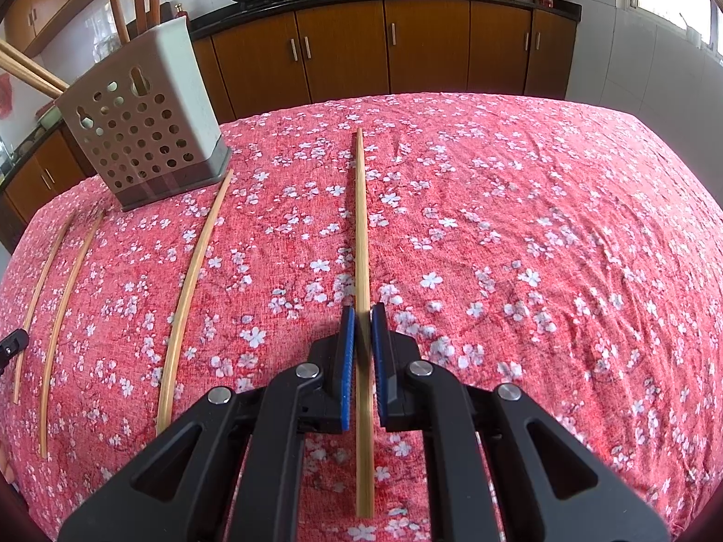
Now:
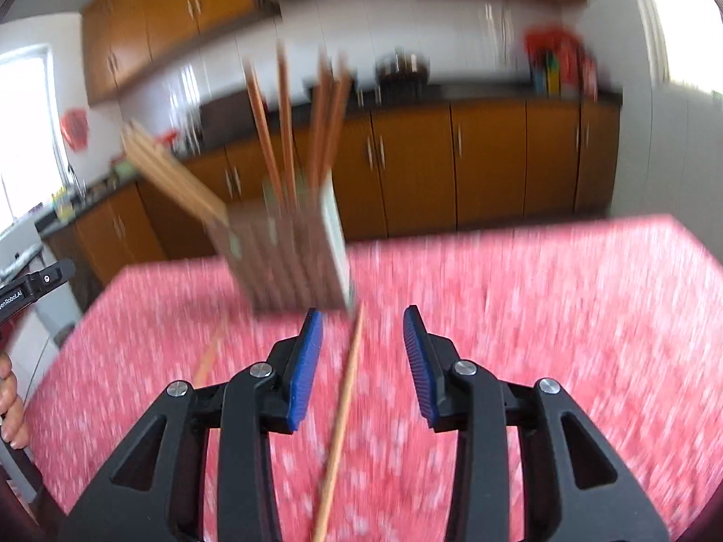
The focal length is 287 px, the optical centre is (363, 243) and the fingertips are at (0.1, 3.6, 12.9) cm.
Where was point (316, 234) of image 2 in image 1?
[155, 75]
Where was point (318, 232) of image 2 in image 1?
[156, 71]
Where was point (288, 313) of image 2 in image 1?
[157, 200]
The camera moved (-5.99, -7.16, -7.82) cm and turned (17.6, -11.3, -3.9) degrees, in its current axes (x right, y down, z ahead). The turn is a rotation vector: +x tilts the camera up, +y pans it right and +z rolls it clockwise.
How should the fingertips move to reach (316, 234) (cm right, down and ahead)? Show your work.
Match in image 1: (155, 75)
Lens distortion: too large to triangulate
Estimated depth ≈ 25.8 cm
Right of the camera = (x - centre x) × depth / focal length = (316 - 363) × 25.8 / 287 = -4.2 cm
Down from the camera = (y - centre y) × depth / focal length = (234 - 243) × 25.8 / 287 = -0.8 cm
From the fingertips = (right, down, depth) - fingertips = (-4.2, -0.8, 25.8) - (0.1, 3.6, 12.9) = (-4.3, -4.4, 12.9) cm
Between the fingers? no
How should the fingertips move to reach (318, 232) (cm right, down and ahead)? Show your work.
Match in image 1: (156, 71)
Lens distortion: too large to triangulate
Estimated depth ≈ 25.7 cm
Right of the camera = (x - centre x) × depth / focal length = (318 - 363) × 25.7 / 287 = -4.0 cm
Down from the camera = (y - centre y) × depth / focal length = (232 - 243) × 25.7 / 287 = -1.0 cm
From the fingertips = (right, down, depth) - fingertips = (-4.0, -1.0, 25.7) - (0.1, 3.6, 12.9) = (-4.1, -4.6, 12.8) cm
Between the fingers? no
